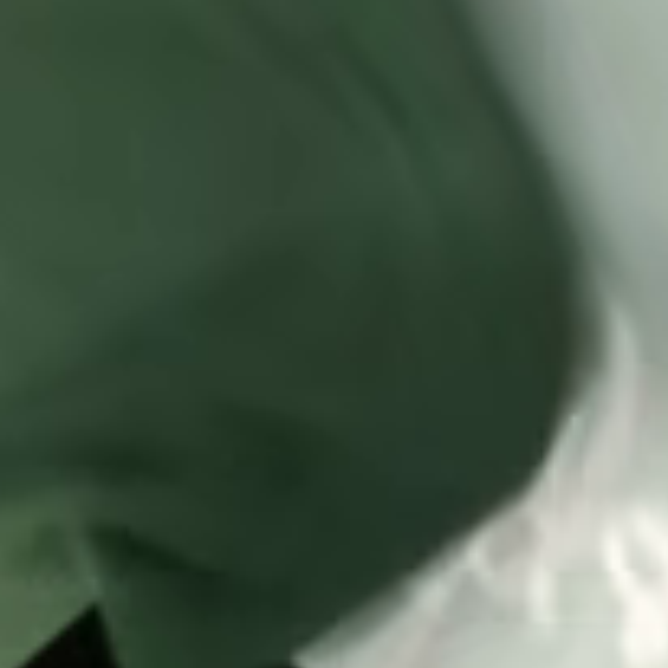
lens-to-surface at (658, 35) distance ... 14.0 cm
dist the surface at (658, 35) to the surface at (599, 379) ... 4.4 cm
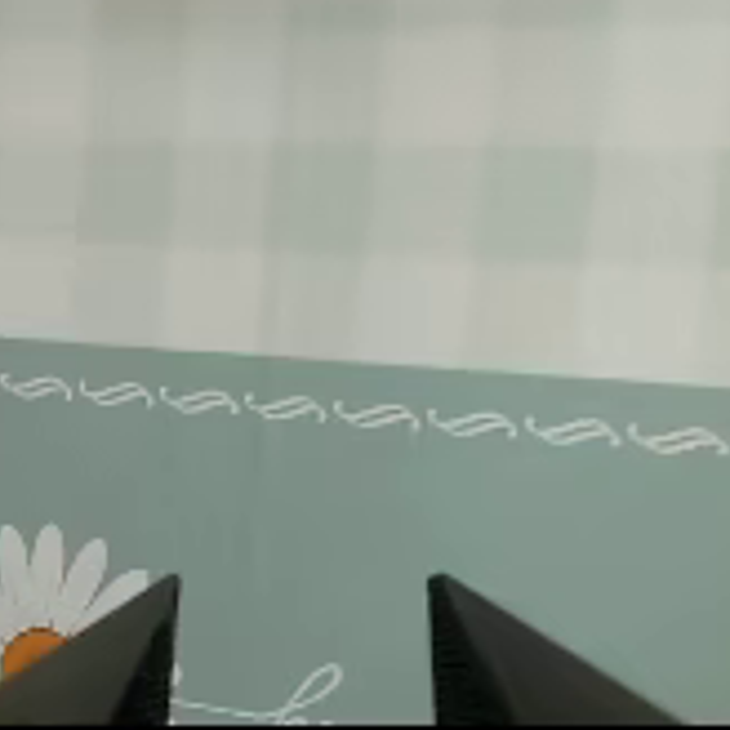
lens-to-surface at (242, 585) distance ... 39.1 cm
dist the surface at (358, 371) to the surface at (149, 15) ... 16.6 cm
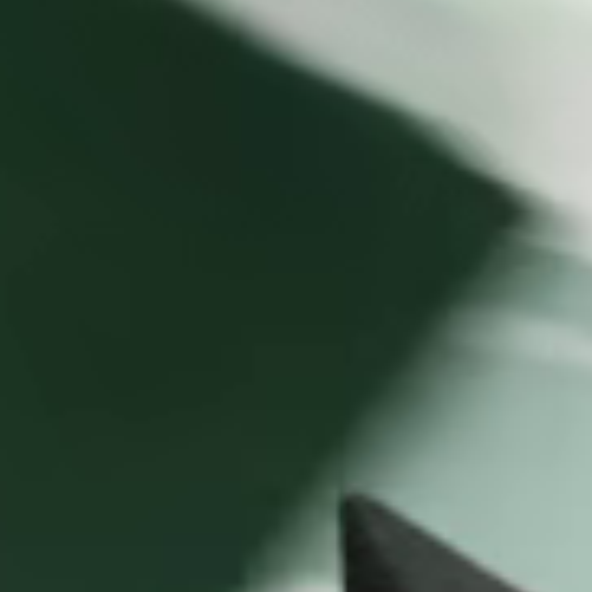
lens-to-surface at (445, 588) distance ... 16.5 cm
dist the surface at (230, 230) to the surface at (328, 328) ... 3.1 cm
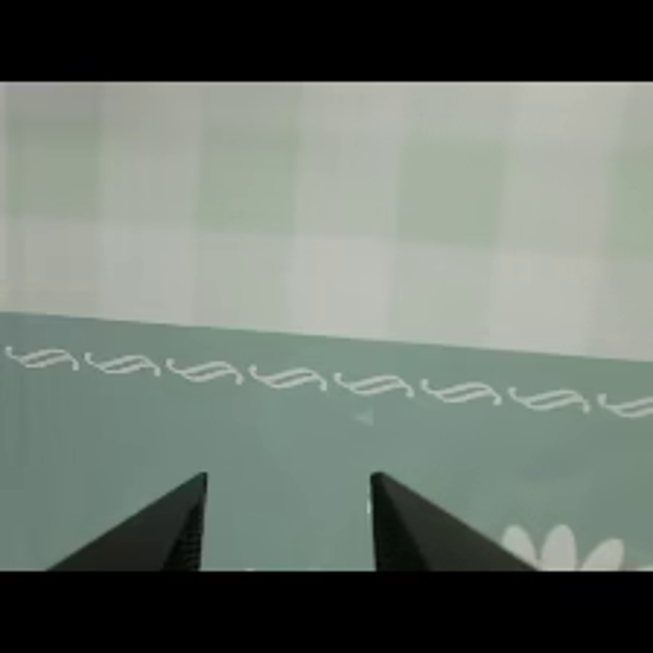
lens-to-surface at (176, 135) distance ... 28.4 cm
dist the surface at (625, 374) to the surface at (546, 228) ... 7.1 cm
